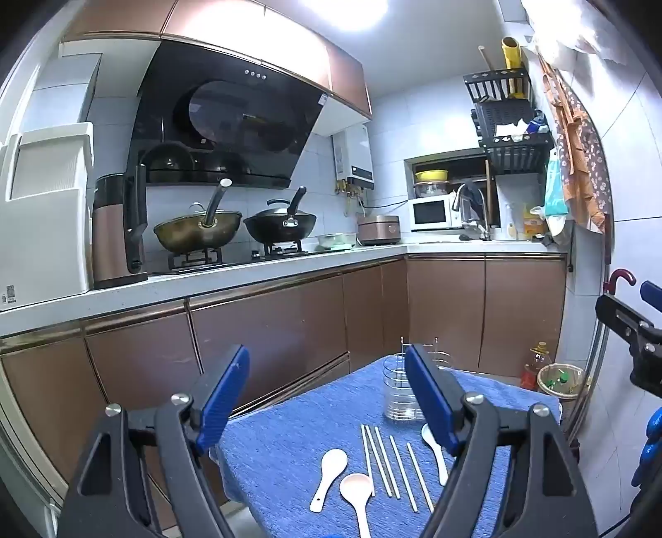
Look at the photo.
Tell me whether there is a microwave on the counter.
Yes, there is.
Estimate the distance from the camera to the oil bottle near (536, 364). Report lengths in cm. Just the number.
82.0
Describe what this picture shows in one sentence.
Robot grippers reach toward a cloth-covered table with spoons, chopsticks and a wire holder, in a kitchen with brown cabinets and two pans on the stove.
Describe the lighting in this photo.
Bright, with a glaring ceiling light.
